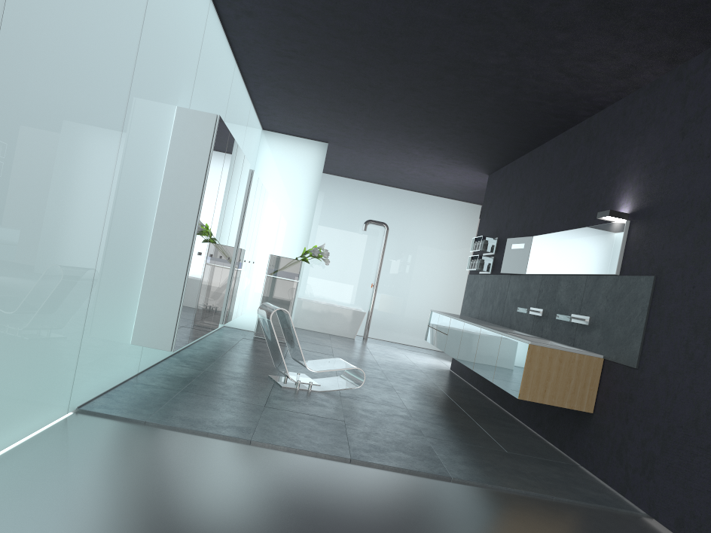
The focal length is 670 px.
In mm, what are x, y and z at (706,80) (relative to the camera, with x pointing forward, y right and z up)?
(5572, 2884, 1526)

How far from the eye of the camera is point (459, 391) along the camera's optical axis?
10011 mm

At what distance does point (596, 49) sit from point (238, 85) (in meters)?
4.85

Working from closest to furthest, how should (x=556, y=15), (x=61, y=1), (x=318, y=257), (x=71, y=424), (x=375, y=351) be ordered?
(x=61, y=1), (x=71, y=424), (x=556, y=15), (x=318, y=257), (x=375, y=351)

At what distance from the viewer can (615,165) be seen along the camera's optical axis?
7026 millimetres

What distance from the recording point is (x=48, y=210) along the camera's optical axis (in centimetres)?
376

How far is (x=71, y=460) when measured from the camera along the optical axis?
384 cm

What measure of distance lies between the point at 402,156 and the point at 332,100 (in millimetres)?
3242

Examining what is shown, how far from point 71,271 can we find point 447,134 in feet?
23.3

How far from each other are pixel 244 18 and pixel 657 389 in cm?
533

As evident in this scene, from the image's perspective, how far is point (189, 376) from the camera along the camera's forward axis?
6.99 meters

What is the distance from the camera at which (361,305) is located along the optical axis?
1652 cm

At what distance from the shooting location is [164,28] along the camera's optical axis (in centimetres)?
530

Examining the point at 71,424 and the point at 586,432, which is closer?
the point at 71,424

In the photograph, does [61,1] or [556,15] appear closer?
[61,1]

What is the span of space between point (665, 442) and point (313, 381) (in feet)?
12.7

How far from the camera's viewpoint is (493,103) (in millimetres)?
8267

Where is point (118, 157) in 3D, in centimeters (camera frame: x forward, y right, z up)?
(478, -169, 78)

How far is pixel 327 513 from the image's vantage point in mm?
3798

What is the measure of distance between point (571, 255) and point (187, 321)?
4.31 meters

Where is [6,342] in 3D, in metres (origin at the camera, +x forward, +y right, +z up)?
(3.54, -1.87, -0.41)

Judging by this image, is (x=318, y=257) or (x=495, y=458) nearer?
(x=495, y=458)

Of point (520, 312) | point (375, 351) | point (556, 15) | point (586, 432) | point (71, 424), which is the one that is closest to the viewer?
point (71, 424)
